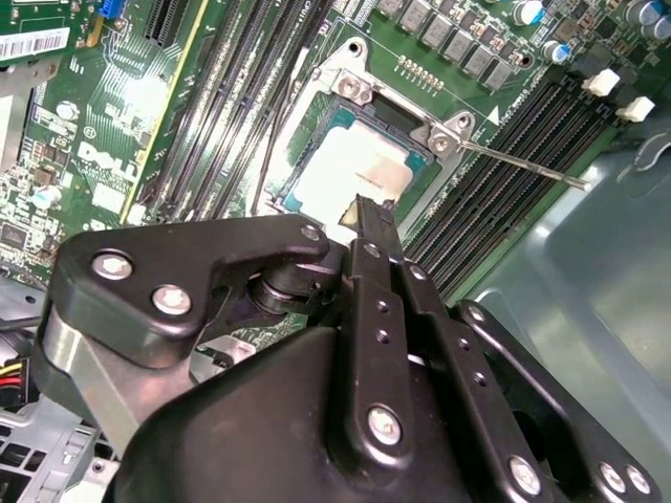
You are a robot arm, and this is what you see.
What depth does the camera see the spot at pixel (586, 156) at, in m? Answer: Around 0.188 metres
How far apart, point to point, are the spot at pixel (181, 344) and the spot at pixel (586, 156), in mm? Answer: Around 193 millimetres
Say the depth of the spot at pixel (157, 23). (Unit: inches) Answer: Around 5.9 inches
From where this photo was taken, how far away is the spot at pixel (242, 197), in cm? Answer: Around 19.5 centimetres
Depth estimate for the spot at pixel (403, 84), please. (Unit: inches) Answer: Around 6.7 inches
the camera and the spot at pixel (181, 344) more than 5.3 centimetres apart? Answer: Yes
